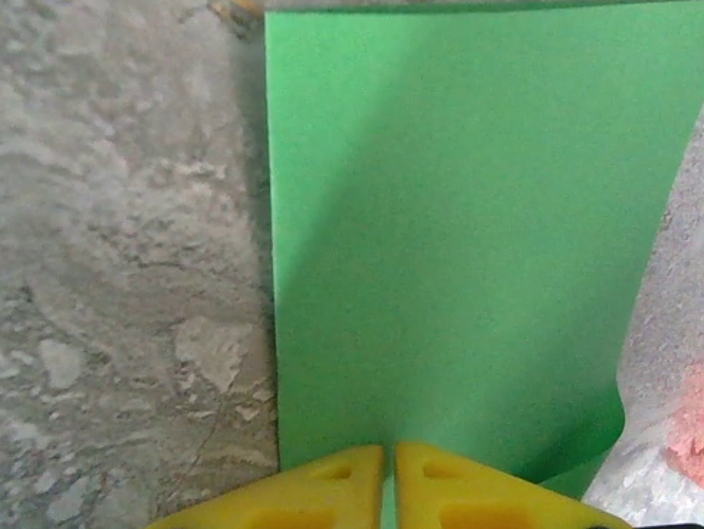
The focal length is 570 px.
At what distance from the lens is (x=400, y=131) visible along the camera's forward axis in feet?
0.220

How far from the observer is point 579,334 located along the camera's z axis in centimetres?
11.6

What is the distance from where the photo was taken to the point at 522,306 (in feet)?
0.324

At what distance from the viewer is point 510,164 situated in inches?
3.17

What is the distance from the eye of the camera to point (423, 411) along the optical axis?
94mm

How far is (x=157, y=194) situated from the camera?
5.4cm

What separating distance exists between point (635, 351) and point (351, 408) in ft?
0.328

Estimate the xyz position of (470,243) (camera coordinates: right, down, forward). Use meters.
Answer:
(0.018, -0.003, 0.083)

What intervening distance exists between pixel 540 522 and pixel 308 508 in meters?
0.028

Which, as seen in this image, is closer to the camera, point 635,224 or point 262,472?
point 262,472

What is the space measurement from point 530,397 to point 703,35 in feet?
0.245

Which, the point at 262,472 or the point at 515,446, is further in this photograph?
the point at 515,446

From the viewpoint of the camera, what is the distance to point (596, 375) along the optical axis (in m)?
0.130

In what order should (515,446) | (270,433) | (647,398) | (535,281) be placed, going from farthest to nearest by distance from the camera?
(647,398) > (515,446) > (535,281) > (270,433)

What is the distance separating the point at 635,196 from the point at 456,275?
47mm

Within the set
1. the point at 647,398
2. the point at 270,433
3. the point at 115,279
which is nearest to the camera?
the point at 115,279

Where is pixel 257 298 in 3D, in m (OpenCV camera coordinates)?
(-0.011, 0.004, 0.066)

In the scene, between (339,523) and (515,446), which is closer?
(339,523)

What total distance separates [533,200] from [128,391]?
6.3cm

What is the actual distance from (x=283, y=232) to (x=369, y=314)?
0.020 metres

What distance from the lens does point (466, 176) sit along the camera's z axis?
7.7cm

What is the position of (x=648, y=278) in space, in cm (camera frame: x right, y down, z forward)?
(7.3, 0.3, 13.5)

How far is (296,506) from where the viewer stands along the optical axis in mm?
70
